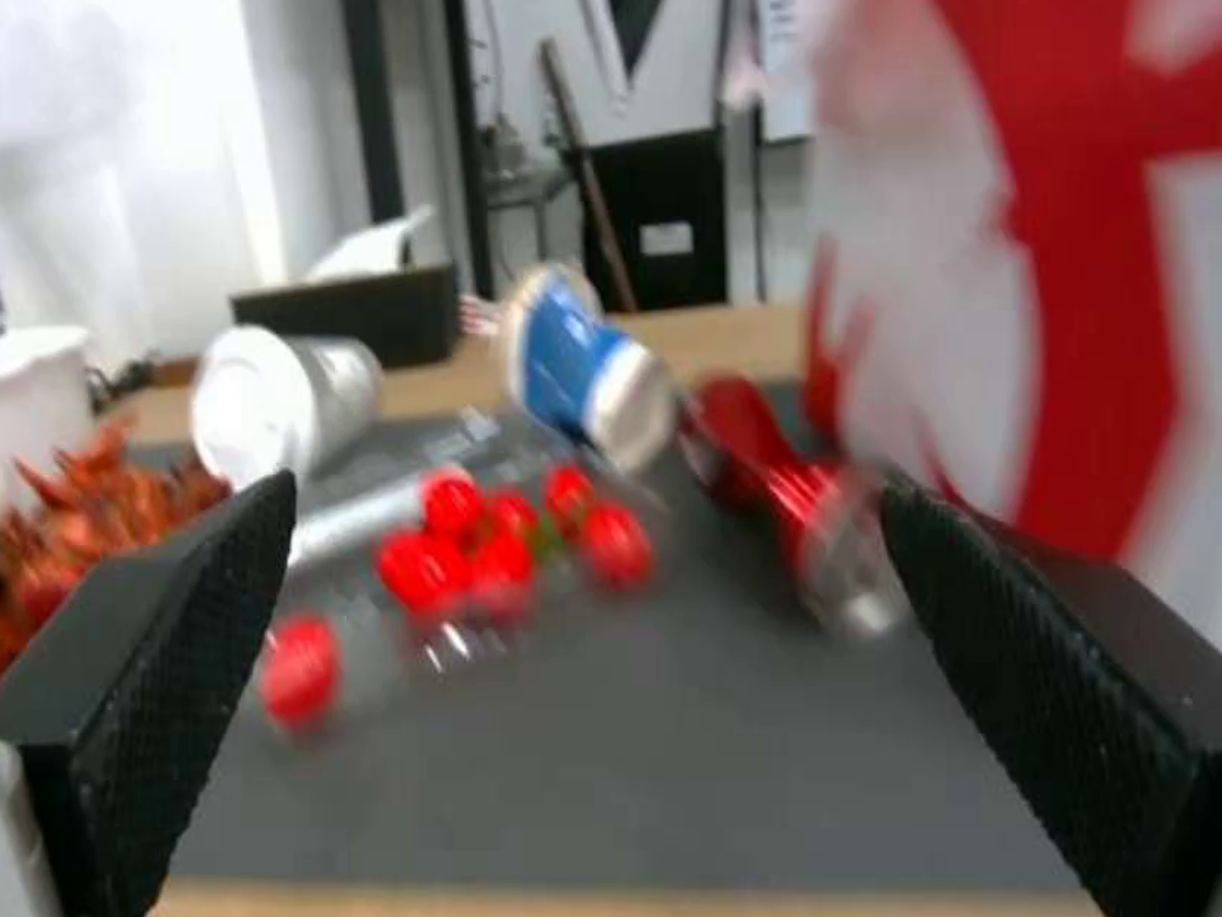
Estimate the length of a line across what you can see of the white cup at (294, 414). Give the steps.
True size ~ 13.0 cm
Opposite edges: (192, 401), (371, 424)
Size in pixels = sqrt((371 - 192)**2 + (424 - 401)**2) = 180 px
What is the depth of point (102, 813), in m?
0.071
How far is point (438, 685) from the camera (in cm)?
29.0
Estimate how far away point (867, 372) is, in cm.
33.6
